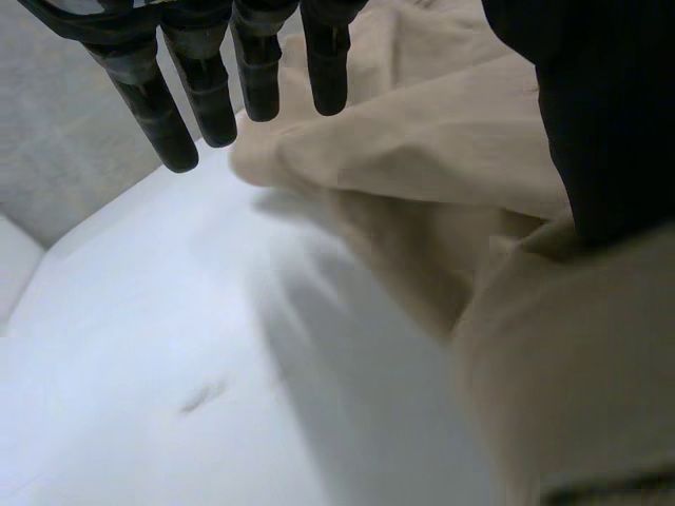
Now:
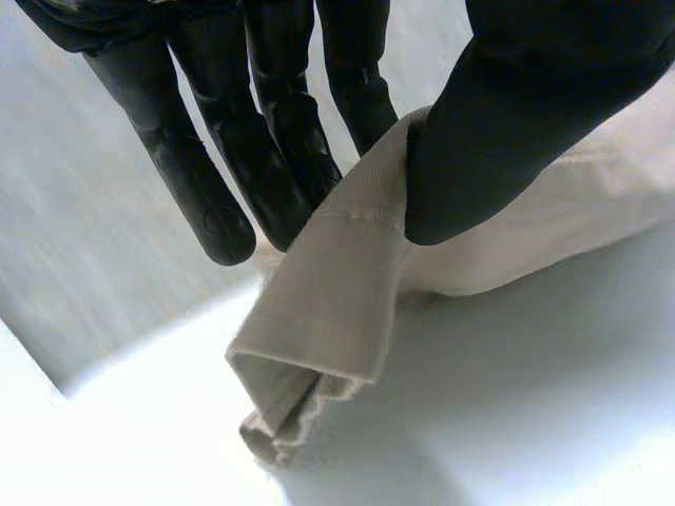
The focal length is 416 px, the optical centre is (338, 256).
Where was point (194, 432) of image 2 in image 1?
[170, 246]
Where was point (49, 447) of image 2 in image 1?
[40, 288]
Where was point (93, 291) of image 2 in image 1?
[46, 140]
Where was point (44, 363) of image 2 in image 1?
[18, 220]
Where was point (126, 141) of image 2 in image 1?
out of view
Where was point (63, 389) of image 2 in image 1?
[45, 244]
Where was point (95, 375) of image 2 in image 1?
[74, 229]
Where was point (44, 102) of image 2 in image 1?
out of view
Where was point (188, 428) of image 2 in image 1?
[164, 244]
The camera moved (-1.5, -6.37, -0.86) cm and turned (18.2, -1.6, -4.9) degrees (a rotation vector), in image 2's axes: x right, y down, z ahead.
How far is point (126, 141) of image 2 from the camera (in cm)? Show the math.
In image 1: out of view, so can't triangulate
Estimated depth ≈ 64.3 cm
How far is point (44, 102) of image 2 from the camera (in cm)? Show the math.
In image 1: out of view, so can't triangulate
Estimated depth ≈ 60.1 cm
